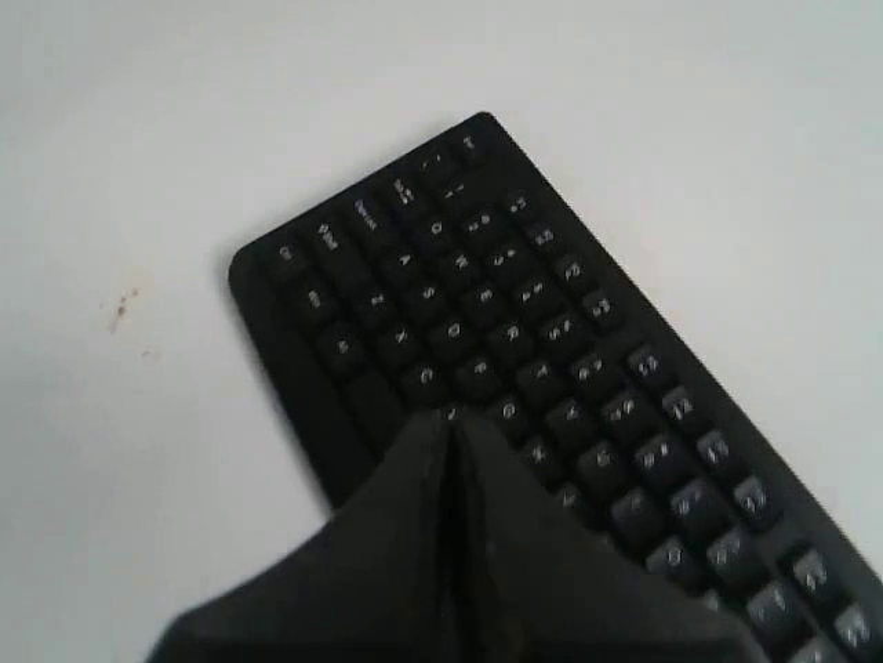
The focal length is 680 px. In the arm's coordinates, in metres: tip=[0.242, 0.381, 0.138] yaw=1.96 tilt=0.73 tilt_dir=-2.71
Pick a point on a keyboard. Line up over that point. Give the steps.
Keyboard: pixel (446, 286)
Spot straight below the gripper: (449, 536)
Gap right in the picture ≈ -0.001 m
Gap up in the picture ≈ 0.097 m
Picture right, in the arm's axes = (cos(yaw), sin(yaw)) = (cos(1.96), sin(1.96)) = (-0.379, 0.925)
Picture up, in the arm's axes = (-sin(yaw), cos(yaw)) = (-0.925, -0.379)
Move = gap right × picture right + gap up × picture up = -0.001 × (-0.379, 0.925) + 0.097 × (-0.925, -0.379) = (-0.089, -0.038) m
Goal = tip + move = (0.242, 0.381) + (-0.089, -0.038) = (0.153, 0.343) m
Distance to move = √((-0.089)² + (-0.038)²) = 0.097 m
Lined up to begin with (within 0.02 m)? 0.097 ≥ 0.02, so no
